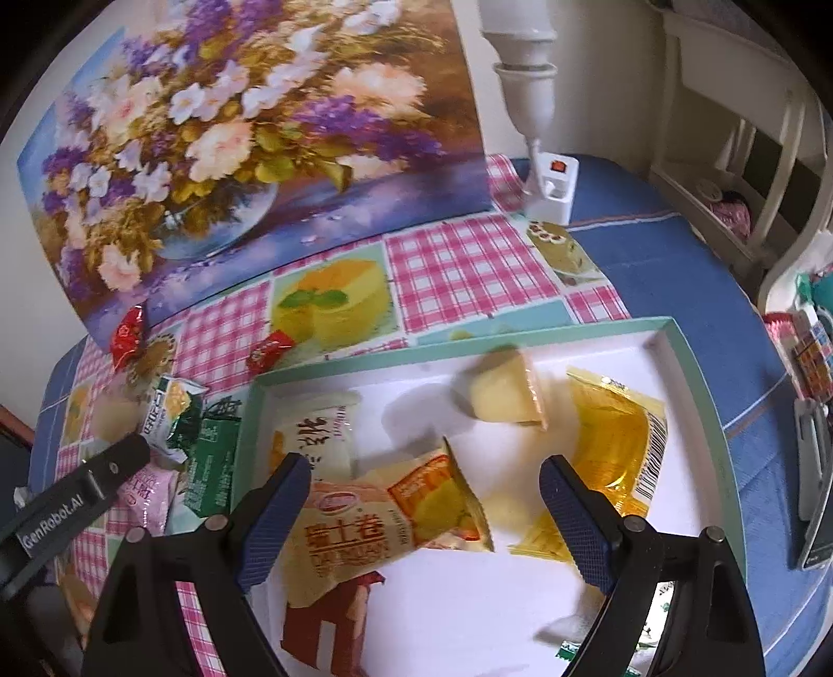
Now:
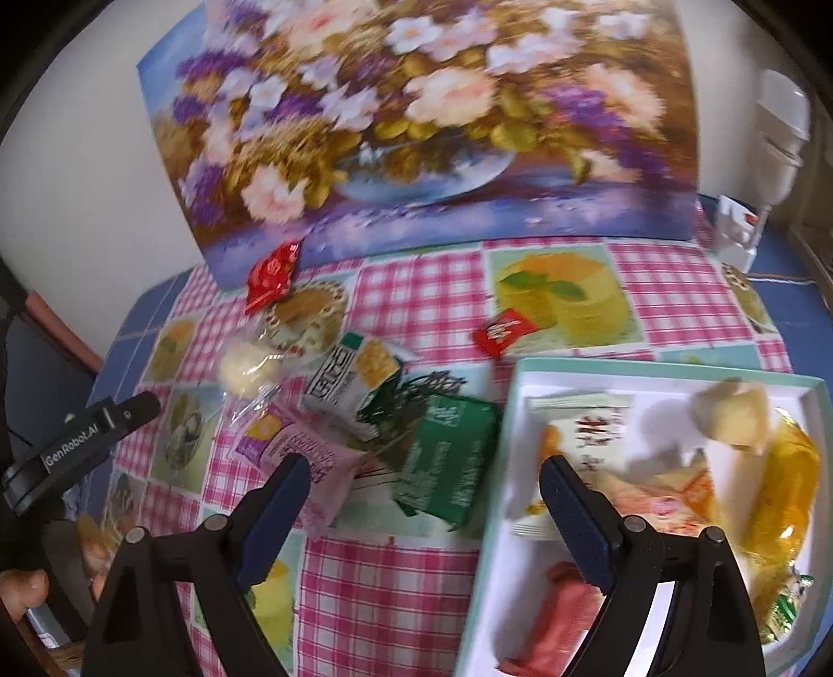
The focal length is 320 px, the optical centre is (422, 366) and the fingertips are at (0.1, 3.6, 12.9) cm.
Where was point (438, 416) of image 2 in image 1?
[206, 435]
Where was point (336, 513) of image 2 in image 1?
[165, 522]
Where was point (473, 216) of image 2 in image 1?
[258, 250]
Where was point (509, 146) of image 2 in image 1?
[272, 179]
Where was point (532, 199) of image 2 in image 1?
[303, 220]
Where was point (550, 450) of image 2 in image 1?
[277, 453]
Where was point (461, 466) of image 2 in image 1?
[219, 474]
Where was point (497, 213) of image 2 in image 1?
[277, 242]
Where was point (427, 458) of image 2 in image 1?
[200, 470]
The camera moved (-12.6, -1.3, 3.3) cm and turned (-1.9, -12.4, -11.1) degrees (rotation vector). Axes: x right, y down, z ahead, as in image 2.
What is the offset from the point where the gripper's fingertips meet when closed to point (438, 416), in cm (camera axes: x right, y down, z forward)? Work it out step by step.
In image 1: (206, 435)
Lens distortion: too large to triangulate
Depth ≈ 18.5 cm
Right of the camera = (x - centre x) * depth / focal length = (438 - 422) * 18.5 / 320 = 0.9 cm
Down from the camera = (y - centre y) * depth / focal length = (416 - 366) * 18.5 / 320 = 2.9 cm
From the fingertips = (right, down, depth) - fingertips = (0.9, 2.9, 18.5) - (0.1, 3.6, 12.9) = (0.8, -0.7, 5.6) cm
If I closed now, would that point be between the fingertips? no
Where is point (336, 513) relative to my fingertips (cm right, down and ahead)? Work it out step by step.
In image 1: (165, 522)
Lens distortion: too large to triangulate
Depth ≈ 17.7 cm
Right of the camera ≈ -5.3 cm
Down from the camera ≈ 9.0 cm
From the fingertips = (right, down, depth) - fingertips = (-5.3, 9.0, 17.7) - (0.1, 3.6, 12.9) = (-5.4, 5.4, 4.8) cm
If I closed now, would that point be between the fingertips? no
